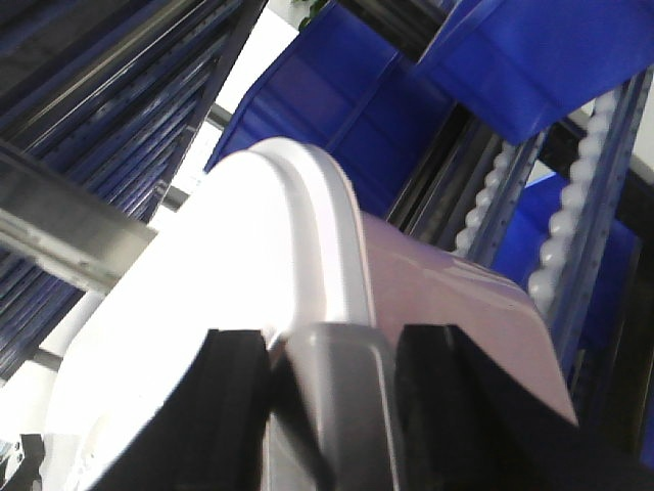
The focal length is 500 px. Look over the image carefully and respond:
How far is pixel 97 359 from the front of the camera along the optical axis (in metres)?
0.26

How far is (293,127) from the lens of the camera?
81.9 centimetres

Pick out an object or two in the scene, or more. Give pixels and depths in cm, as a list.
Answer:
- grey handle [337, 399]: 9.9 cm
- glossy white lid [204, 306]: 17.7 cm
- tub wall [451, 306]: 16.8 cm

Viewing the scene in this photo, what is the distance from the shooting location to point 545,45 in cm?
52.7

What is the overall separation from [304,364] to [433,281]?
7.6cm

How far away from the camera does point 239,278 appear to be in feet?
0.51

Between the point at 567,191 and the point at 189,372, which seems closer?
the point at 189,372

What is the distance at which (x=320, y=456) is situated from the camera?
9.6 centimetres

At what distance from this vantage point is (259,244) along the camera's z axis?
0.494ft

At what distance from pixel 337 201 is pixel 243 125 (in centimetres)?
70.7

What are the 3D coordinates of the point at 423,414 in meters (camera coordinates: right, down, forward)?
(0.016, 0.031, 0.083)

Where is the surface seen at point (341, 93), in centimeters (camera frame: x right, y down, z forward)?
(2.6, -22.8, 85.7)

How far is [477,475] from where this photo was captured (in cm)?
7.1

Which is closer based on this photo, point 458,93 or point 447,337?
point 447,337

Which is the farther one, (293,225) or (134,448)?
(293,225)

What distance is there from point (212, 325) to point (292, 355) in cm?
6.4

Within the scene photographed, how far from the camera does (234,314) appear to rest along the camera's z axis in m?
0.15

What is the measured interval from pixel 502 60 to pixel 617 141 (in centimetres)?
18.0
